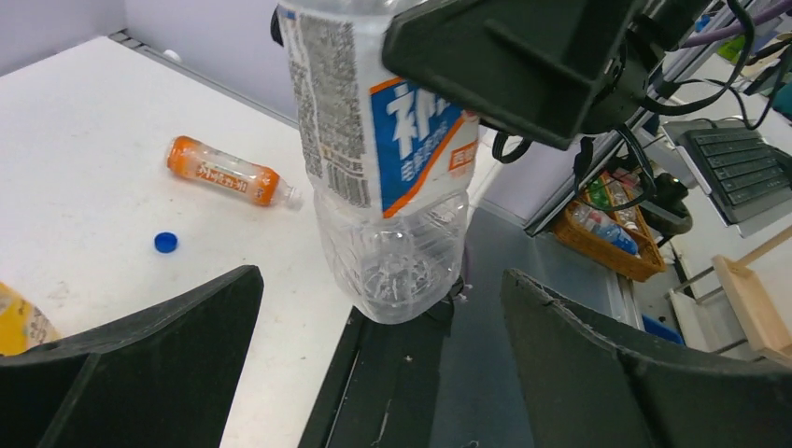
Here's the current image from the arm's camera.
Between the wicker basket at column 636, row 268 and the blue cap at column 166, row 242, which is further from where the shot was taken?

wicker basket

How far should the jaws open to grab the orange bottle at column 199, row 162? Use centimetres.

5.3

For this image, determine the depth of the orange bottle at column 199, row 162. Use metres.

0.653

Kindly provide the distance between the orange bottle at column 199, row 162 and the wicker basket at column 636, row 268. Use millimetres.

974

